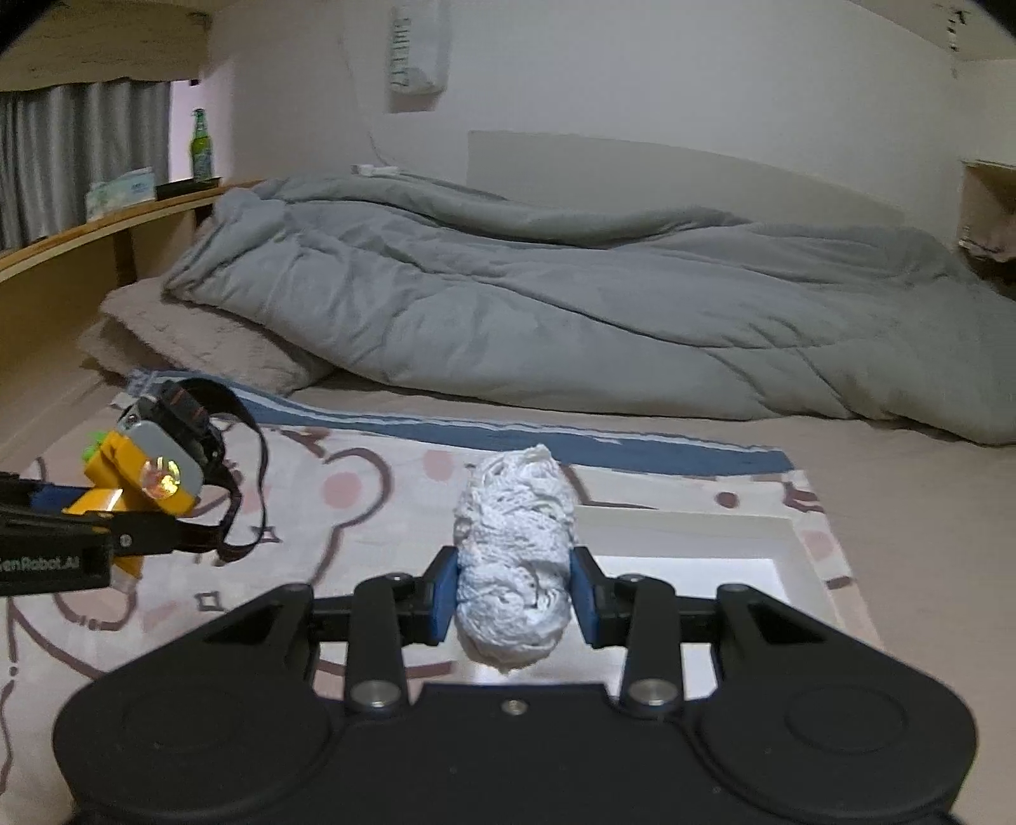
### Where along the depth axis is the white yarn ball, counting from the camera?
14.0 cm

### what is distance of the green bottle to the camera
94.0 cm

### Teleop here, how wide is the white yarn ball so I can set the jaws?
3.1 cm

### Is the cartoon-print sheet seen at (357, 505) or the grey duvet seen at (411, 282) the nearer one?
The cartoon-print sheet

